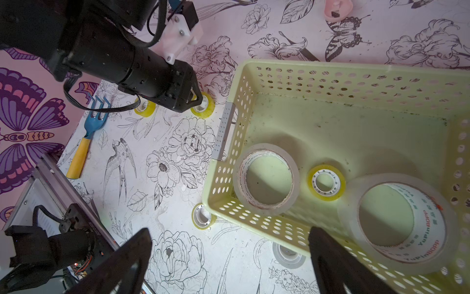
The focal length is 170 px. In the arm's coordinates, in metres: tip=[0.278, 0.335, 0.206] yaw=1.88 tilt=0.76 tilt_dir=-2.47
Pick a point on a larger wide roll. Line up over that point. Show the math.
Larger wide roll: at (425, 252)
Going straight down, the gripper lands at: (264, 208)
Gap right in the image ≈ 0.172 m
Gap up in the image ≈ -0.037 m
Image right, in the arm's axes = (cos(yaw), sin(yaw)) = (cos(1.88), sin(1.88)) = (-0.304, 0.953)
Image up, in the arm's axes = (-sin(yaw), cos(yaw)) = (-0.953, -0.304)
Move = gap right × image right + gap up × image up = 0.172 × (-0.304, 0.953) + (-0.037) × (-0.953, -0.304) = (-0.017, 0.175) m
Goal = tip + move = (0.278, 0.335) + (-0.017, 0.175) = (0.261, 0.510) m
Distance to move = √((-0.017)² + 0.175²) = 0.176 m
Lined up before moving (within 0.02 m)? 0.176 ≥ 0.02, so no
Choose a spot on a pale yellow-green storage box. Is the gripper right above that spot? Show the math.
Pale yellow-green storage box: at (364, 118)
Going straight down, the gripper lands at: (264, 208)
Gap right in the image ≈ 0.150 m
Gap up in the image ≈ 0.122 m
Image right, in the arm's axes = (cos(yaw), sin(yaw)) = (cos(1.88), sin(1.88)) = (-0.304, 0.953)
Image up, in the arm's axes = (-sin(yaw), cos(yaw)) = (-0.953, -0.304)
Move = gap right × image right + gap up × image up = 0.150 × (-0.304, 0.953) + 0.122 × (-0.953, -0.304) = (-0.162, 0.106) m
Goal = tip + move = (0.278, 0.335) + (-0.162, 0.106) = (0.116, 0.441) m
Distance to move = √((-0.162)² + 0.106²) = 0.194 m
Lined up (within 0.02 m)? 0.194 ≥ 0.02, so no
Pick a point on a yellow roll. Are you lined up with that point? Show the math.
Yellow roll: at (330, 195)
Going straight down, the gripper lands at: (264, 208)
Gap right in the image ≈ 0.089 m
Gap up in the image ≈ 0.017 m
Image right, in the arm's axes = (cos(yaw), sin(yaw)) = (cos(1.88), sin(1.88)) = (-0.304, 0.953)
Image up, in the arm's axes = (-sin(yaw), cos(yaw)) = (-0.953, -0.304)
Move = gap right × image right + gap up × image up = 0.089 × (-0.304, 0.953) + 0.017 × (-0.953, -0.304) = (-0.043, 0.080) m
Goal = tip + move = (0.278, 0.335) + (-0.043, 0.080) = (0.235, 0.415) m
Distance to move = √((-0.043)² + 0.080²) = 0.091 m
Lined up (within 0.02 m)? 0.091 ≥ 0.02, so no
